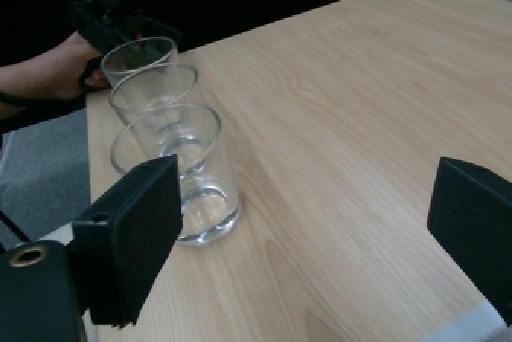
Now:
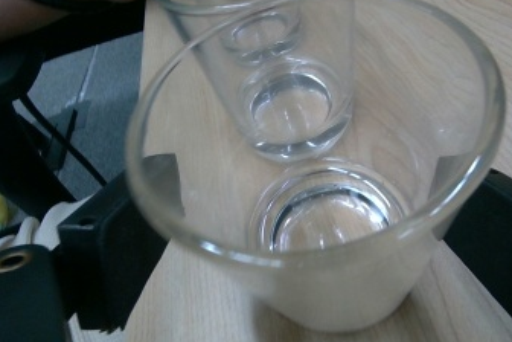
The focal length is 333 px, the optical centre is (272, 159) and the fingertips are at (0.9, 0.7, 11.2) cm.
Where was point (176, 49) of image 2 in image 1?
[119, 128]
